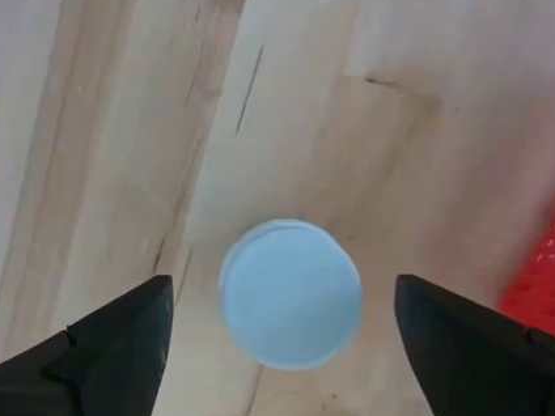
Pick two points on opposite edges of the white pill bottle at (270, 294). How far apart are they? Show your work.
Real span ≈ 3.5 cm
Edges: (220, 294), (363, 294)
Span in pixels = 363 − 220 = 143 px
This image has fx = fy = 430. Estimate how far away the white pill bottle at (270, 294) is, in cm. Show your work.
Distance = focal length × real span / span in pixels = 430 × 3.5 / 143 = 10.5 cm
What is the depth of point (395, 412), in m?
0.175
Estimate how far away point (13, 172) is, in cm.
17.7
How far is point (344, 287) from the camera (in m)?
0.105
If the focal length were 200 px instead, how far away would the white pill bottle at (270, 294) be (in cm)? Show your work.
Distance = focal length × real span / span in pixels = 200 × 3.5 / 143 = 4.9 cm
